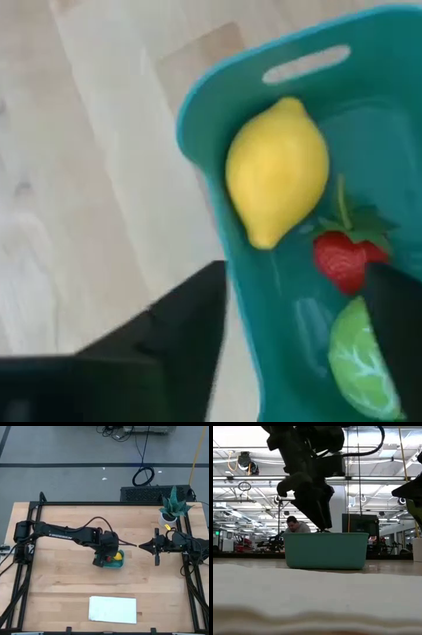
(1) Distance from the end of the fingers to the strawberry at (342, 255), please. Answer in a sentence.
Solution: The fingertips are 4.8 cm from the strawberry at (342, 255).
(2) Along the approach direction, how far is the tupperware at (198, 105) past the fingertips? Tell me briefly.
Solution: Around 4.7 cm forward.
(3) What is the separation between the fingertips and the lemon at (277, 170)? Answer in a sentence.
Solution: It measures 5.2 cm.
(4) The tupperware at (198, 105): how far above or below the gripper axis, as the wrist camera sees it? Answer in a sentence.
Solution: You need 4.5 cm up.
